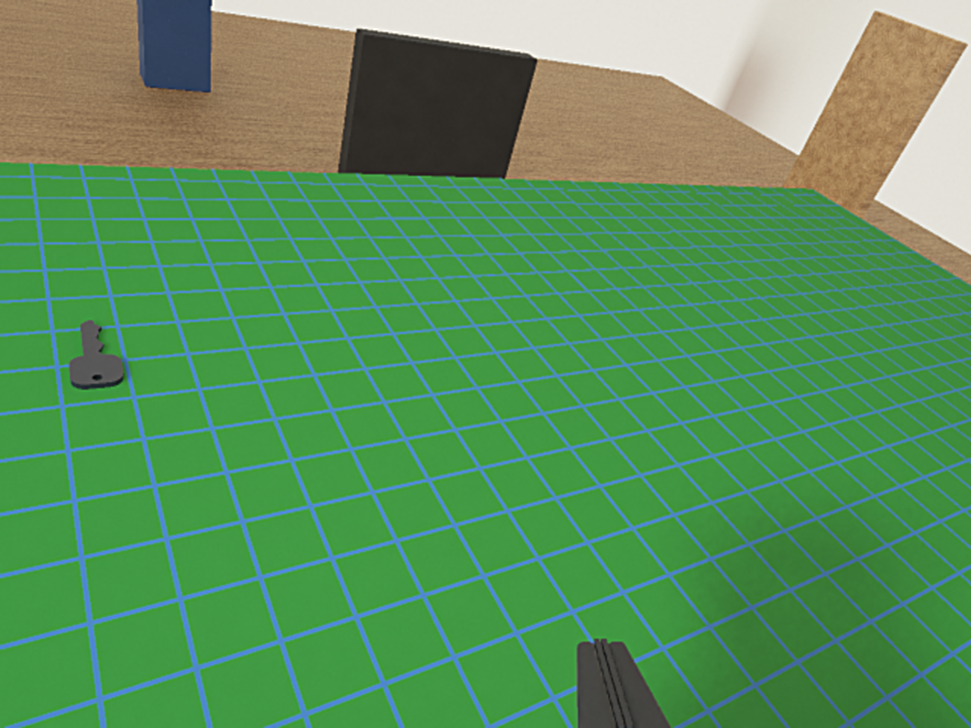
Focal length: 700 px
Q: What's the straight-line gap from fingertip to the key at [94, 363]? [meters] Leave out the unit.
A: 0.279
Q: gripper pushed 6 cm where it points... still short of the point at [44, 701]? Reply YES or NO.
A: YES
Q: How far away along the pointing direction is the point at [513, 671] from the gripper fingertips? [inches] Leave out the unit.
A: 4.8
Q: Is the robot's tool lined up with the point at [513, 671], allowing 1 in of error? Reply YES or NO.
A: NO
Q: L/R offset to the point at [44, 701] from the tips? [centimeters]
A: left: 14.8
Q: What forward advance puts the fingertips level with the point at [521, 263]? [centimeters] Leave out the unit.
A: 39.3
